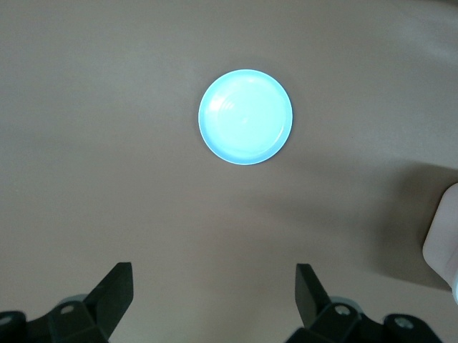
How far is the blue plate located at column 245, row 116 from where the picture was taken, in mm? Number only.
560

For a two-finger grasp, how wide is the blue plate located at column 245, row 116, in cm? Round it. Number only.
19

